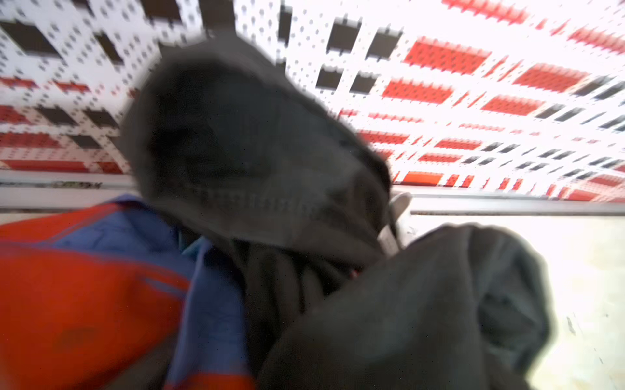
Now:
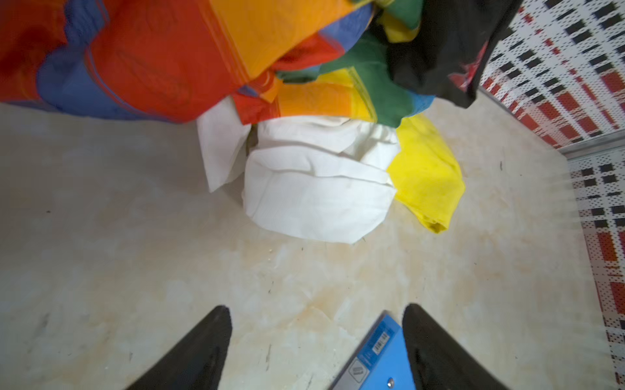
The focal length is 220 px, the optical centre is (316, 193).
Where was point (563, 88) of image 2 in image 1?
[618, 164]
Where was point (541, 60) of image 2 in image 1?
[571, 154]
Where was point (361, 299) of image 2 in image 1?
out of view
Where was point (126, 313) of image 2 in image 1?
out of view
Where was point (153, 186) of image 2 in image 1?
out of view
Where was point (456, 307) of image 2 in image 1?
out of view
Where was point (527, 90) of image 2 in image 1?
[563, 175]
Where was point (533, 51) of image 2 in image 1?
[555, 151]
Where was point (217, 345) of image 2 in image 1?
on the gripper
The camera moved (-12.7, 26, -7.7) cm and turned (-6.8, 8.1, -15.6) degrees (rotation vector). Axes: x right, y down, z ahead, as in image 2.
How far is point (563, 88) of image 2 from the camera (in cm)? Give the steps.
In image 1: (618, 164)
Lens distortion: small, but non-square pixels can throw off triangulation
Depth ≈ 49.7 cm
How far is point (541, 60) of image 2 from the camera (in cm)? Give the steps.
In image 1: (571, 154)
Lens distortion: small, but non-square pixels can throw off triangulation
Depth ≈ 45.5 cm
